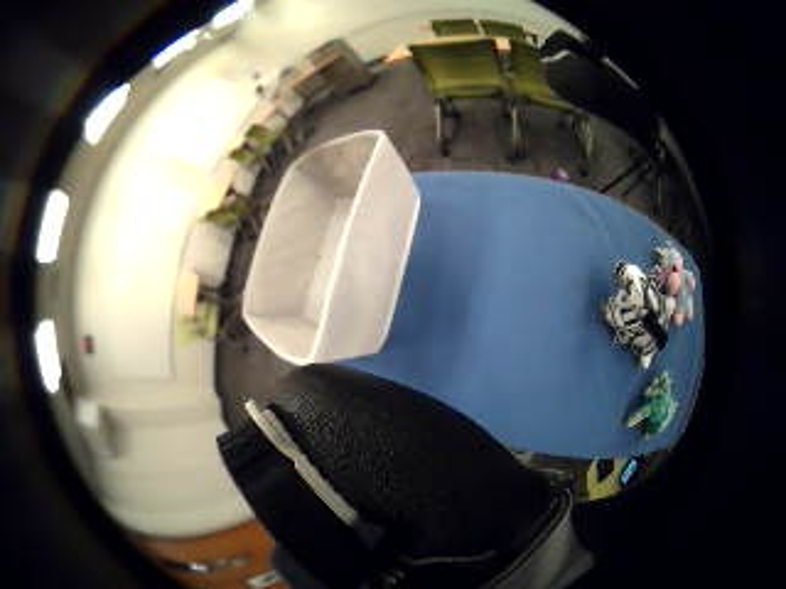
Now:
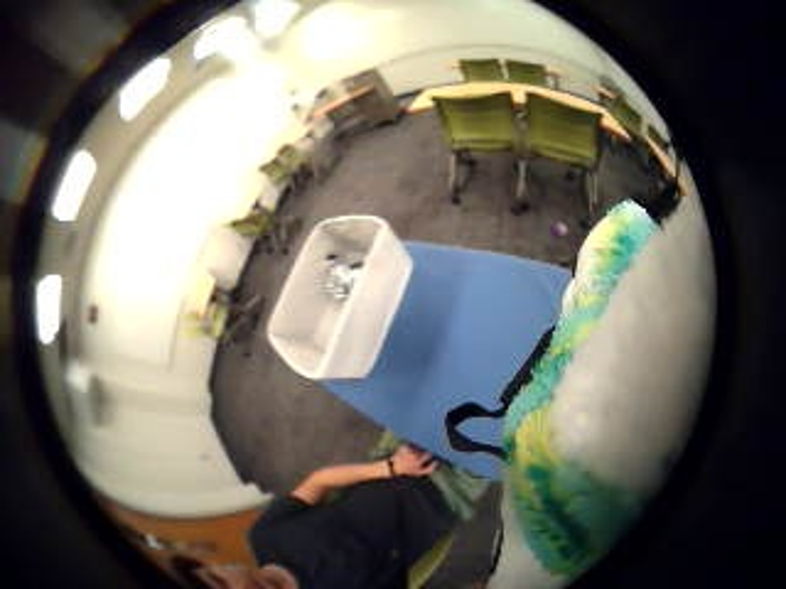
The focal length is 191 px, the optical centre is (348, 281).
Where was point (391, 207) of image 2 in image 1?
hidden
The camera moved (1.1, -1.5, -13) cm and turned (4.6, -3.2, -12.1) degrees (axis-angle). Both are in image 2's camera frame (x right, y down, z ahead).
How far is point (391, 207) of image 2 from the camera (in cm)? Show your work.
Same point in image 1: hidden, so can't triangulate
Depth ≈ 163.9 cm
